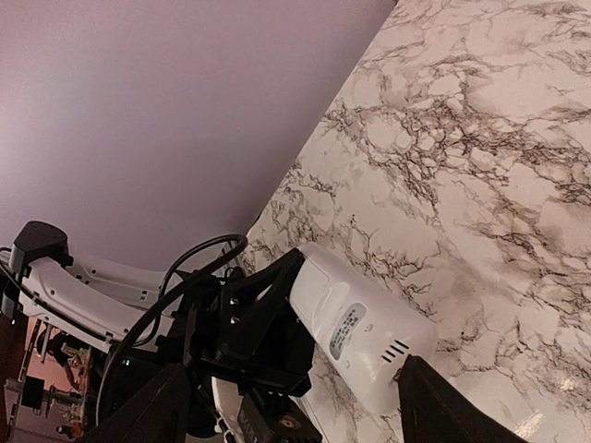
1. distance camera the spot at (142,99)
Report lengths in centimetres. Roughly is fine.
55
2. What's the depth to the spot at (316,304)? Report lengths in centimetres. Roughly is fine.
17
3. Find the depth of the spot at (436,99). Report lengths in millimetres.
396
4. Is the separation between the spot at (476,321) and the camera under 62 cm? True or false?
true
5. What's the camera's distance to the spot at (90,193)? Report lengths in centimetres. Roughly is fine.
60
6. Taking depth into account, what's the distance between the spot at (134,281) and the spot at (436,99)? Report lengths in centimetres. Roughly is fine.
50
